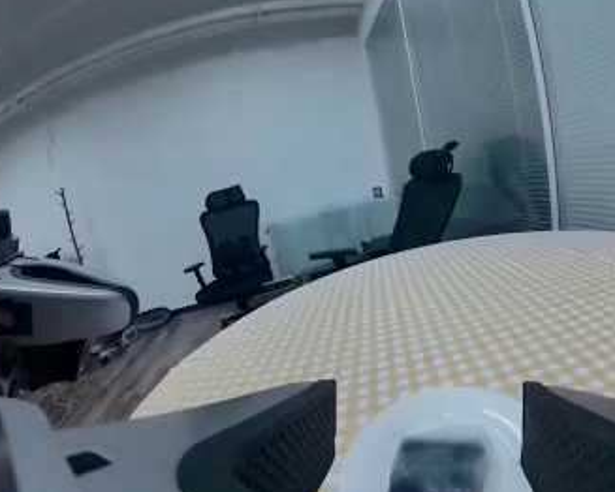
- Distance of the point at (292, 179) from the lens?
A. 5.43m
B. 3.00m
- B
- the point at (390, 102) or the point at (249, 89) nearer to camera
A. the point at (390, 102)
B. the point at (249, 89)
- A
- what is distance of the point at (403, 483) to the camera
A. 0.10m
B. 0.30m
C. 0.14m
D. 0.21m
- C
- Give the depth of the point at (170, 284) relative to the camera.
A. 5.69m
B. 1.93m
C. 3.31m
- C
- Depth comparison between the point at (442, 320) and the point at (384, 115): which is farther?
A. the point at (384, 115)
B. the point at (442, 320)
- A
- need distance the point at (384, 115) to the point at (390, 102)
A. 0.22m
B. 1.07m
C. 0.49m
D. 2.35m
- A
